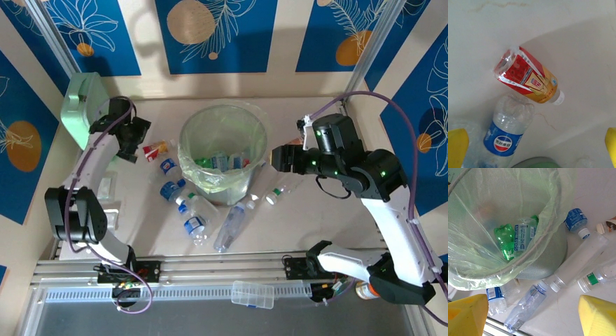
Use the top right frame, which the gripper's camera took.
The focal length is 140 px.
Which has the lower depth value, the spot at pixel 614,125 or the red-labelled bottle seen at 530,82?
red-labelled bottle seen at 530,82
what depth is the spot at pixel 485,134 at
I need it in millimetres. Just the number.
233
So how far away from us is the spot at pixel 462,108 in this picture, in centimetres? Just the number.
21.9
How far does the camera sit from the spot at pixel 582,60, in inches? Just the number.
12.4
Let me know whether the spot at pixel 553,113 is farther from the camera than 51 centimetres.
no
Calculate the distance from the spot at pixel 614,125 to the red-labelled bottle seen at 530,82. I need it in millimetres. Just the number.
393
